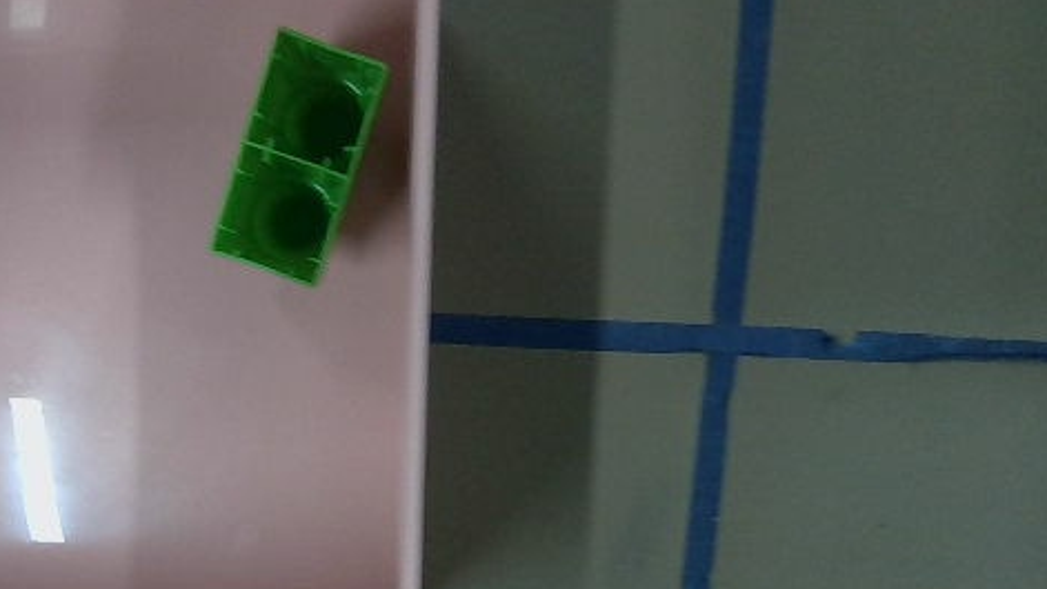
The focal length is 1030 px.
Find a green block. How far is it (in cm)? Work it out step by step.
Position in the image: (321, 94)
Endpoints: (263, 267), (335, 50)
Span in the image = sqrt((335 - 263)^2 + (267 - 50)^2) = 229 px
Real span: about 6.4 cm
Distance = focal length * real span / span in the image = 1030 * 6.4 / 229 = 28.8 cm
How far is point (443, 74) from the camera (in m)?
0.332
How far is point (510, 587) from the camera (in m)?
0.353
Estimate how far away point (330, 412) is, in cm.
34.7
